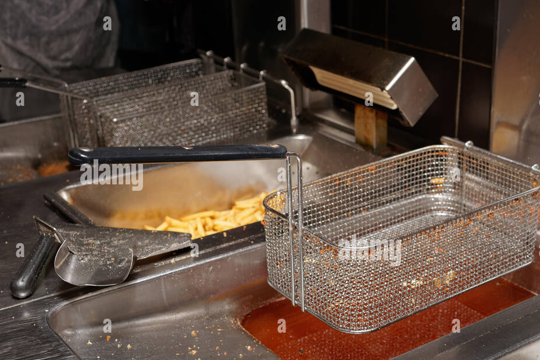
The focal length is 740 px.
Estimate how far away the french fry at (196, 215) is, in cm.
179.2
